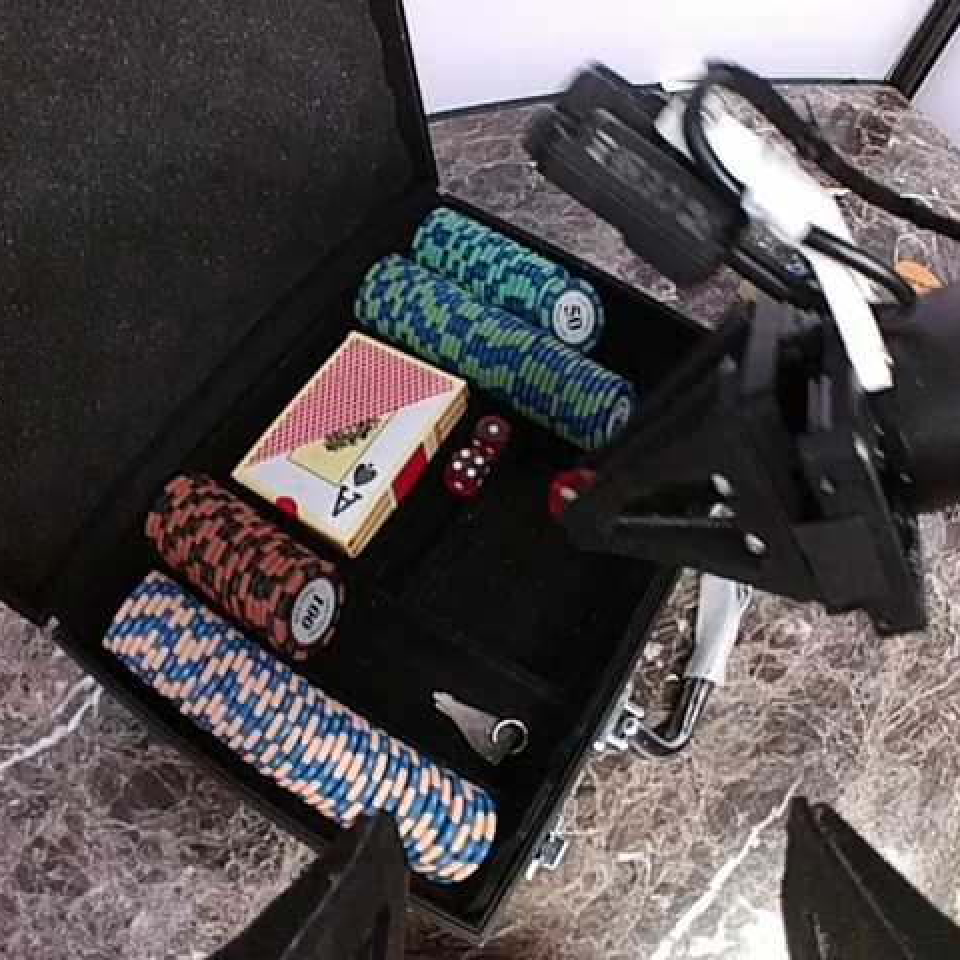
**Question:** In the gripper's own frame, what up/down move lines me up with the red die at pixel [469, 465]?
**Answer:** down 2.7 cm

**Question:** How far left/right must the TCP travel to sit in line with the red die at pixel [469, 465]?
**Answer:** left 5.2 cm

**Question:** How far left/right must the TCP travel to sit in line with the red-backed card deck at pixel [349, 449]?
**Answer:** left 10.0 cm

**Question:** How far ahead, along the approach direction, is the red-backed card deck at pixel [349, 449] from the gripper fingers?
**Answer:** 19.5 cm

